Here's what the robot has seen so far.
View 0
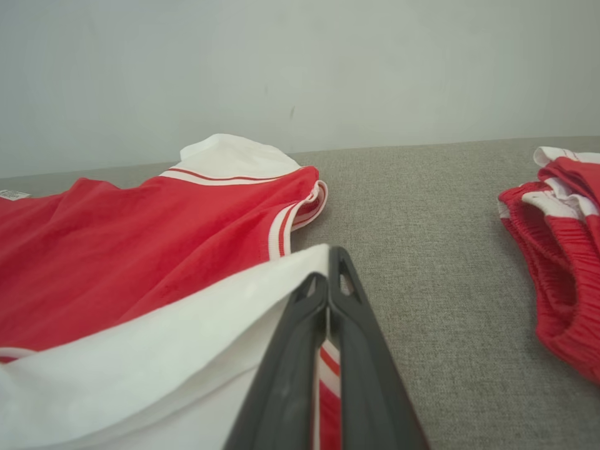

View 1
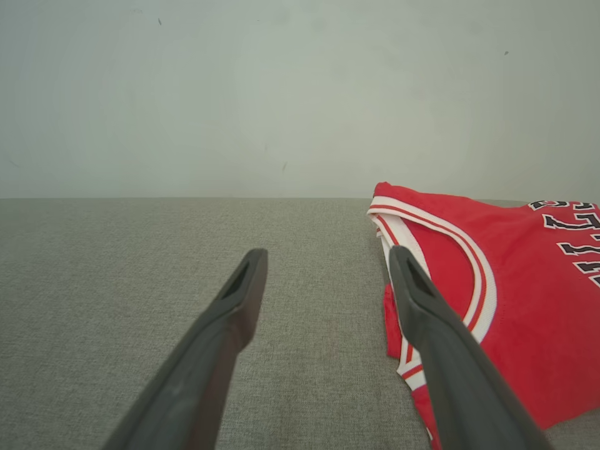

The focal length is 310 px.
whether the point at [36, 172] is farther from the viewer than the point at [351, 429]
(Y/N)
Y.
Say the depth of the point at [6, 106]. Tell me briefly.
It's roughly 52.6 centimeters from the lens.
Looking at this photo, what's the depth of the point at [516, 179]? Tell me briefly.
The camera is 47.8 centimeters from the point at [516, 179].
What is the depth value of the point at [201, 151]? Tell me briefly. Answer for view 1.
51.9 centimeters from the camera.
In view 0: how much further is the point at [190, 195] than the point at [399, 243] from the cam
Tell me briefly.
The gap is 6.1 centimeters.
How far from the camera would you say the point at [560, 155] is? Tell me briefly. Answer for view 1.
That's 44.0 centimeters.
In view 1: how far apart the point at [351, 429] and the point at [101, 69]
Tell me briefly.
About 56.6 centimeters apart.
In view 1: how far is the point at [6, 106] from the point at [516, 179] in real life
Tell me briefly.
Somewhere around 84.2 centimeters.
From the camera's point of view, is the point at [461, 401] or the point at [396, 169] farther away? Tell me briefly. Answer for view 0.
The point at [396, 169].
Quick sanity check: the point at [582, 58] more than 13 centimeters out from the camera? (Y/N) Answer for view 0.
Y.
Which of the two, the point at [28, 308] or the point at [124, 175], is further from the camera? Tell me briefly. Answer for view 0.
The point at [124, 175] is the more distant one.
